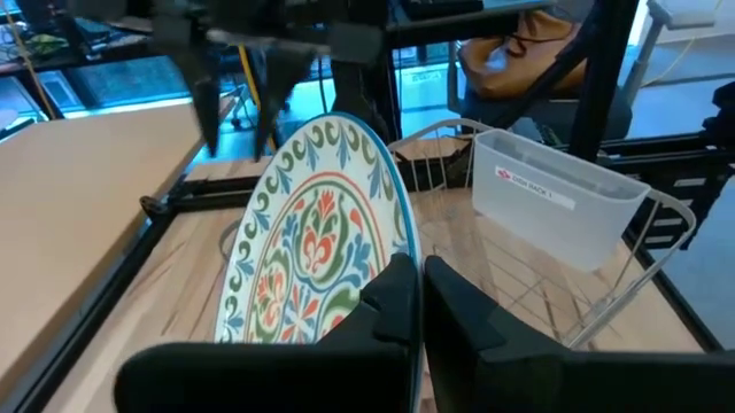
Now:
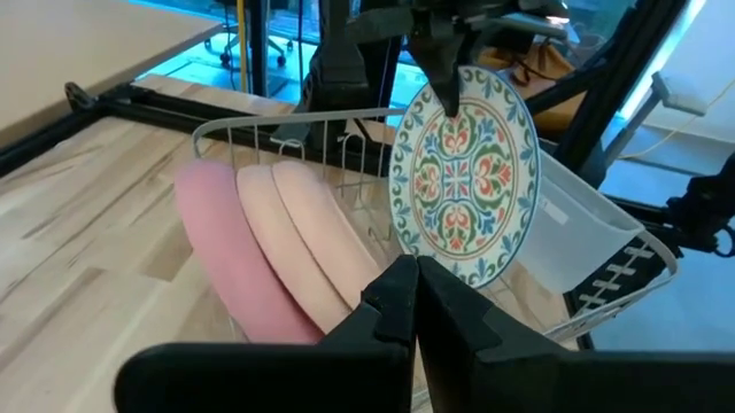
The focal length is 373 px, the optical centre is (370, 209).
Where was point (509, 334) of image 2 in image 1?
on the gripper
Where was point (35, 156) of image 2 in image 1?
[140, 266]
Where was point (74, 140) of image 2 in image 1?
[162, 243]
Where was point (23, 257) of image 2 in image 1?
hidden
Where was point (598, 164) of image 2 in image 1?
[622, 104]
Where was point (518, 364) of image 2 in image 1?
on the gripper
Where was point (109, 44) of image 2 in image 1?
[152, 151]
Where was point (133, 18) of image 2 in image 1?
[161, 121]
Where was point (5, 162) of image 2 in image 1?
[122, 278]
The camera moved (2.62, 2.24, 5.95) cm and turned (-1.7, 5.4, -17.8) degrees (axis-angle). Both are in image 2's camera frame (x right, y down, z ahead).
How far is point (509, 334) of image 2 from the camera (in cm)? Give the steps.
In image 1: it moves with the camera, so can't triangulate
Depth by eye ≈ 6.2 cm
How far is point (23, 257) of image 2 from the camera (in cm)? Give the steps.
In image 1: hidden, so can't triangulate
Depth by eye ≈ 40.2 cm
